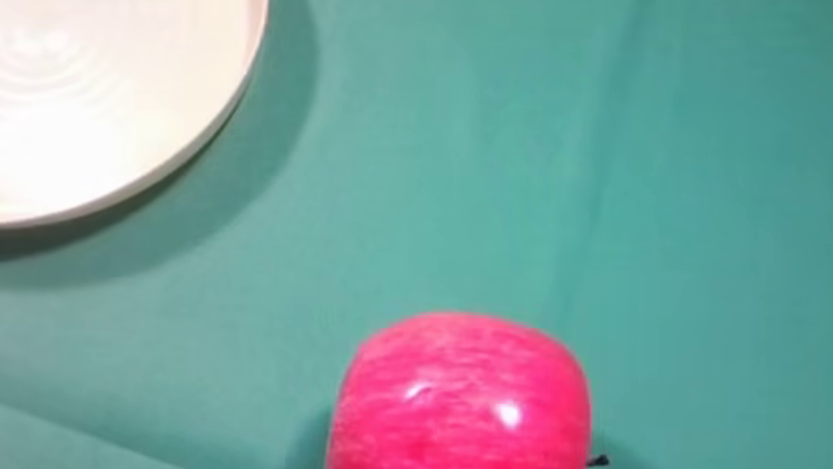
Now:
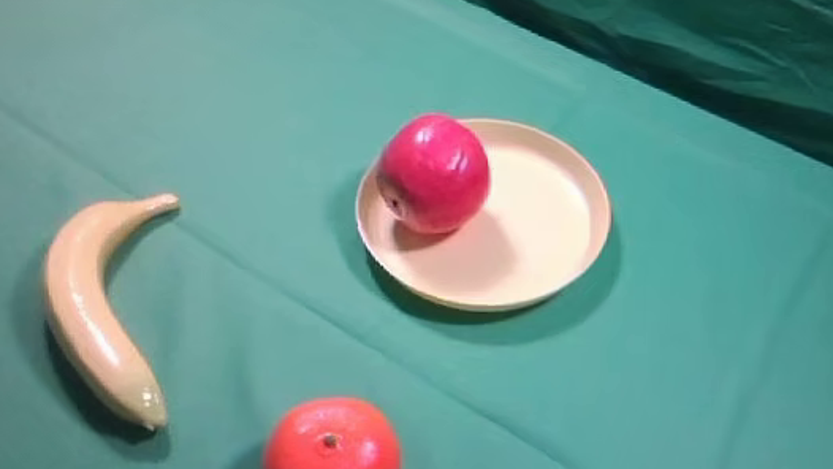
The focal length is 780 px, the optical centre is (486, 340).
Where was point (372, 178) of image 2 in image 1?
out of view
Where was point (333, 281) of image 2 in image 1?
out of view
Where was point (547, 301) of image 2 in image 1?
[185, 173]
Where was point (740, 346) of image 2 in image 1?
[548, 179]
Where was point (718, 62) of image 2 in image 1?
out of view
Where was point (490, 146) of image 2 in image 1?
out of view
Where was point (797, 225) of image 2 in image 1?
out of view
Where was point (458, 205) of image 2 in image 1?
out of view
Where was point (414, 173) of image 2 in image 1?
out of view
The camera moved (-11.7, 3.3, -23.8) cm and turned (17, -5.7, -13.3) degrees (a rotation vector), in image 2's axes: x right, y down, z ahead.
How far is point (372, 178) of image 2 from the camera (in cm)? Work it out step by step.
Match in image 1: out of view, so can't triangulate
Depth by eye ≈ 58.6 cm
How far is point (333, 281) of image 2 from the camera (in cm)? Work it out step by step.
Match in image 1: out of view, so can't triangulate
Depth by eye ≈ 54.6 cm
